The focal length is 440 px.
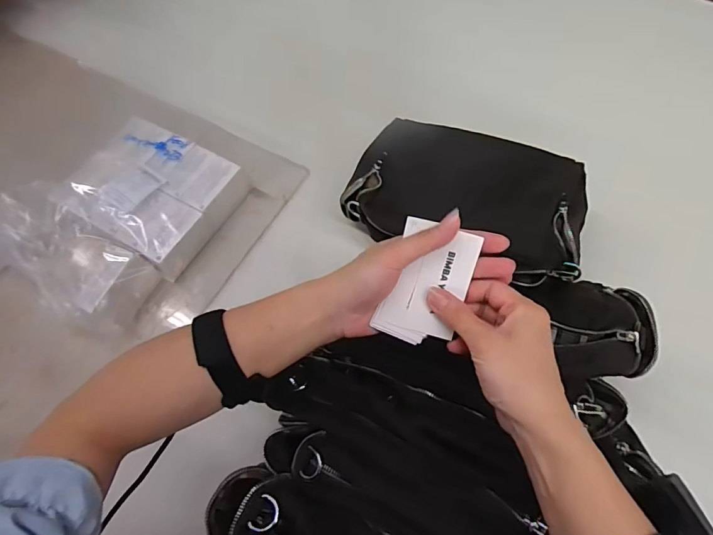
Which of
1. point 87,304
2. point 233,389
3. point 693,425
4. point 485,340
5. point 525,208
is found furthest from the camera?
point 693,425

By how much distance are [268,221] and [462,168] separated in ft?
0.935

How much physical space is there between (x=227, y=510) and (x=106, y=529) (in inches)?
4.29

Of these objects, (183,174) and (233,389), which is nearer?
(233,389)

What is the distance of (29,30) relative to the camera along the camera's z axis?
0.907m

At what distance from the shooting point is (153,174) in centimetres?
58.8

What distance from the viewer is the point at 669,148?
0.992 meters

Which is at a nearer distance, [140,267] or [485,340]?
[485,340]

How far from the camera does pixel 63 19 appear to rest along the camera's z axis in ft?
3.283

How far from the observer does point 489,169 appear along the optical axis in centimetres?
57.6

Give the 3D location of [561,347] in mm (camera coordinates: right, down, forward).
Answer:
(193, 76, 412)

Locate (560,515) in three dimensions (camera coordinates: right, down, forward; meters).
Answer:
(0.127, 0.154, 0.272)

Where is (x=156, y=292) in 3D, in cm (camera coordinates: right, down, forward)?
(-26.8, 3.3, 58.5)

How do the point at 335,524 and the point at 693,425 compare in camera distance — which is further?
the point at 693,425

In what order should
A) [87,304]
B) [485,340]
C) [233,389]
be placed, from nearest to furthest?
[485,340] → [233,389] → [87,304]

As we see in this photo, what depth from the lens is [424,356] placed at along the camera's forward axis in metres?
0.474

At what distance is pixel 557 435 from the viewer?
27.9 cm

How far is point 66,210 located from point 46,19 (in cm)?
67.3

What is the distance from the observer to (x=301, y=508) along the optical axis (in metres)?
0.371

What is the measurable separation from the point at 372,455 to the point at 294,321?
0.153 metres

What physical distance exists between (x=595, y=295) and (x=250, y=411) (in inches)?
14.82

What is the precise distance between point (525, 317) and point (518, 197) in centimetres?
30.9

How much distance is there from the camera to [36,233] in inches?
21.97
